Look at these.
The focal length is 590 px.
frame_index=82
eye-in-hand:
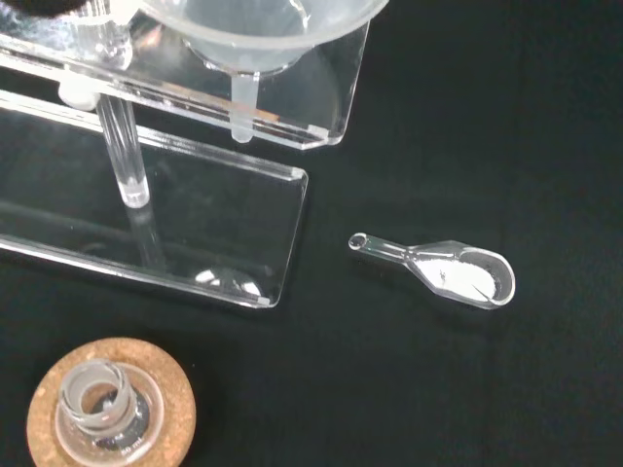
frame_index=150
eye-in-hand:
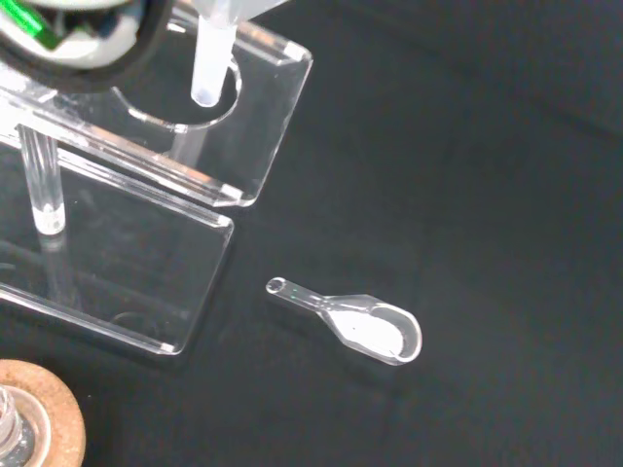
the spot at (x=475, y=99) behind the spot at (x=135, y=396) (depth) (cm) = 18.0
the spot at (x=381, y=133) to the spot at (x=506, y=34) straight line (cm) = 19.3
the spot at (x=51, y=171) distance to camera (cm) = 29.5
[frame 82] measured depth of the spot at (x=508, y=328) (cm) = 37.2
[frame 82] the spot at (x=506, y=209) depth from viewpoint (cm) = 40.5
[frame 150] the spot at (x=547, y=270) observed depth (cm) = 45.8
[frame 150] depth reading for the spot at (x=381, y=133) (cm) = 46.2
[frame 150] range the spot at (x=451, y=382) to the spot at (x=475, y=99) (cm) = 24.8
